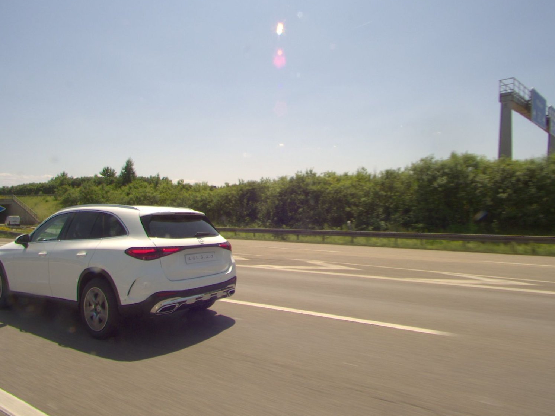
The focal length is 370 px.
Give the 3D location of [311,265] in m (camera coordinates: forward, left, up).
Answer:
(11.35, -1.06, -1.73)

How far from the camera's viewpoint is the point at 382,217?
24743 mm

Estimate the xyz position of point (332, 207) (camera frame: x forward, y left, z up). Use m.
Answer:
(27.76, -4.16, 0.00)

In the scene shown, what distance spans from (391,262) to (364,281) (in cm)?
389

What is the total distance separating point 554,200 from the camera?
21.1 meters

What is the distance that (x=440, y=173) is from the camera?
21.4 meters

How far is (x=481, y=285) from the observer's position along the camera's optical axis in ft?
26.4

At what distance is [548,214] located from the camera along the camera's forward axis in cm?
1943

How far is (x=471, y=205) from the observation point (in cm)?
2066

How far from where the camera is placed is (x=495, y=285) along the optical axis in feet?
26.4

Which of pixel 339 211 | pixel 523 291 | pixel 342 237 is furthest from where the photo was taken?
pixel 339 211

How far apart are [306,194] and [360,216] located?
6867 mm

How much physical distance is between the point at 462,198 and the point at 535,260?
8.42 m

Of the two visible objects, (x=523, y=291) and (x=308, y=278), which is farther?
(x=308, y=278)

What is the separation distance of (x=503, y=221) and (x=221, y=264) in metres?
21.8

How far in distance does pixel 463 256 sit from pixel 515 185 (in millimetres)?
7842

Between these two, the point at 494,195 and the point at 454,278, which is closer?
the point at 454,278

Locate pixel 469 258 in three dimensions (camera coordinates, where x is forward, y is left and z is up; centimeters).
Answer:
(1377, -728, -185)

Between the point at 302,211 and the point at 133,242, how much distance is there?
2401 cm

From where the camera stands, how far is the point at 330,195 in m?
26.8

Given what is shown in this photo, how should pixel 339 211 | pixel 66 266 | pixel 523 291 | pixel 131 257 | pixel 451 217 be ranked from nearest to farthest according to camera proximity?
pixel 131 257 → pixel 66 266 → pixel 523 291 → pixel 451 217 → pixel 339 211

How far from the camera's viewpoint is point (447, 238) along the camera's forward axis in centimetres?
1758
